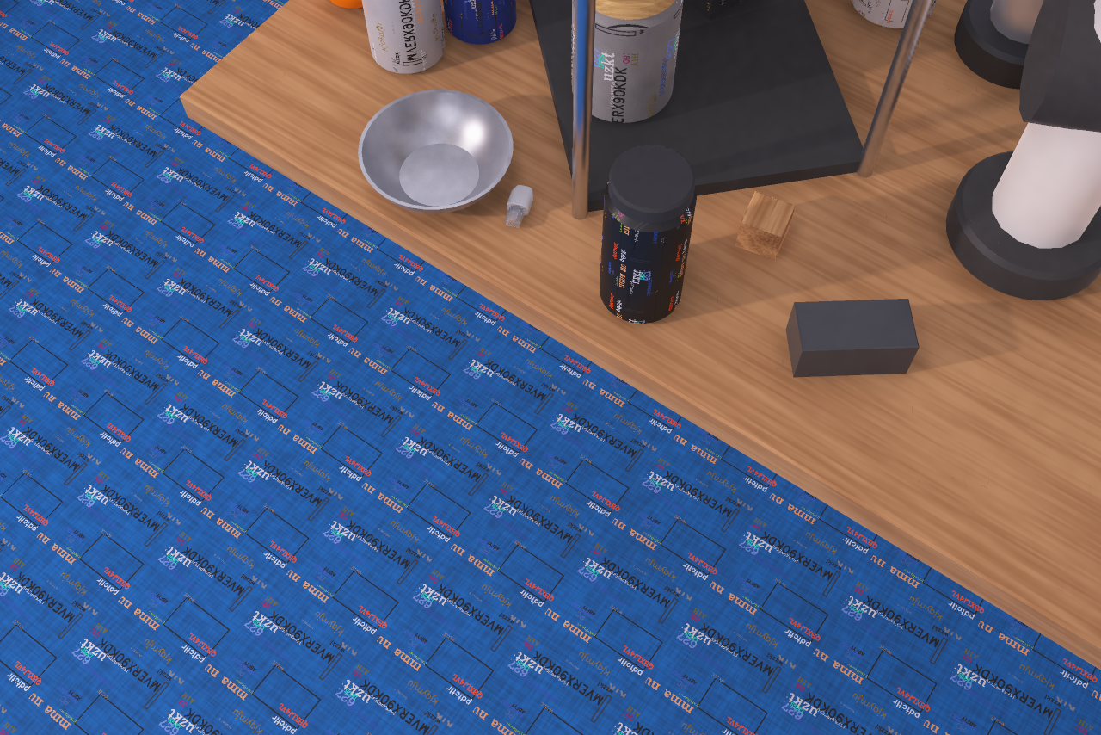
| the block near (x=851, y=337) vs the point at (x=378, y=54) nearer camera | The block near (x=851, y=337). |
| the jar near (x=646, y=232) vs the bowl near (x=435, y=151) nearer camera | The jar. |
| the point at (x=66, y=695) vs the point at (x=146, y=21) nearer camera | The point at (x=66, y=695). |
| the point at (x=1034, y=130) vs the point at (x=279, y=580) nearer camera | The point at (x=1034, y=130). |
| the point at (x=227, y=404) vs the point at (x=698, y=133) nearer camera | The point at (x=698, y=133). |
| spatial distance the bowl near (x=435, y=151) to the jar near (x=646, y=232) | 25.8cm. |
